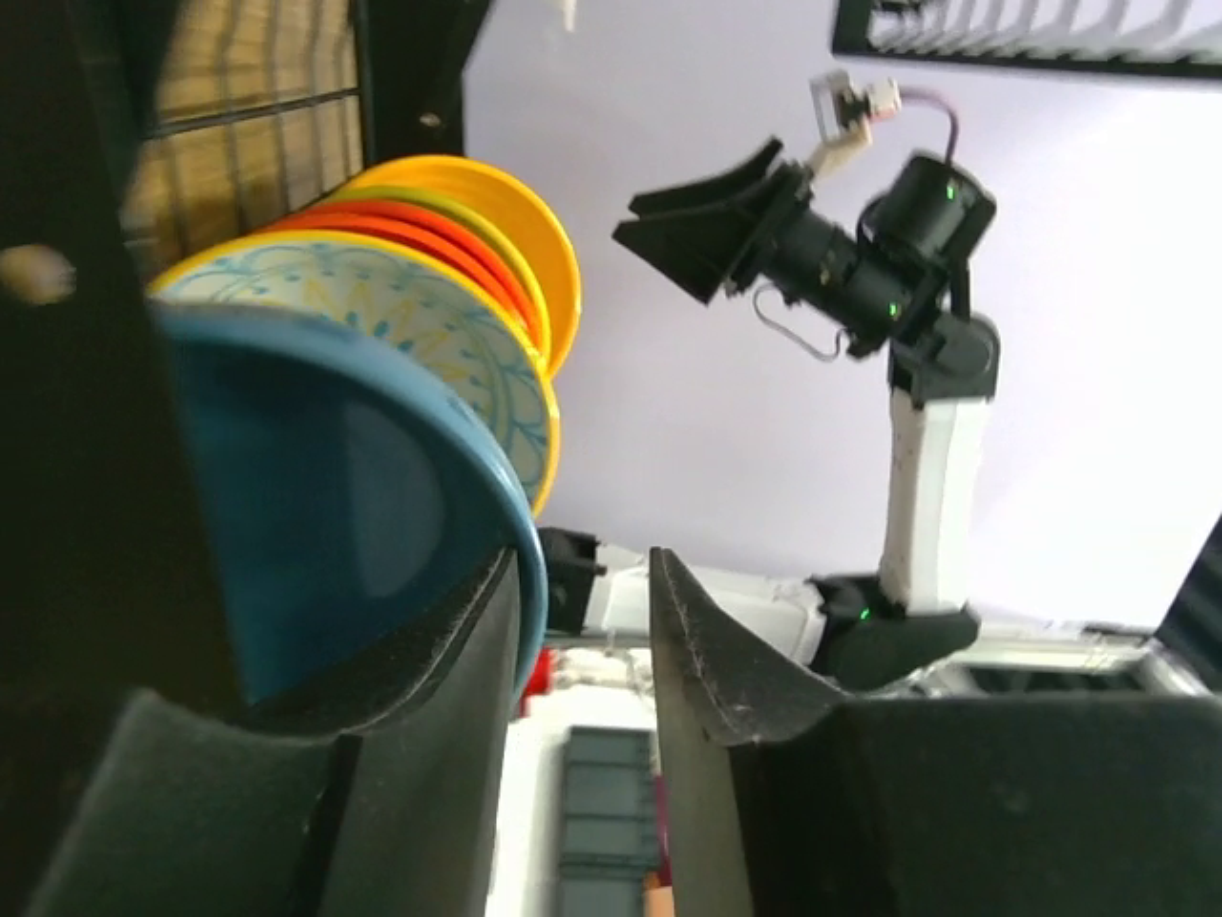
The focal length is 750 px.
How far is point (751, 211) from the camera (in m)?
0.481
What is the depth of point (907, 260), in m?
0.522
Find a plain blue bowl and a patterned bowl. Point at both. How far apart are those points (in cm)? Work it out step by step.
Plain blue bowl: at (358, 488), depth ≈ 17.9 cm
Patterned bowl: at (388, 291), depth ≈ 20.0 cm
Difference in the image plane ≈ 5.2 cm
Depth difference = 20.0 - 17.9 = 2.1 cm
Straight-line distance = √(difference in the image plane² + depth difference²) = √(5.2² + 2.1²) = 5.6 cm
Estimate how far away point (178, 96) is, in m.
0.197
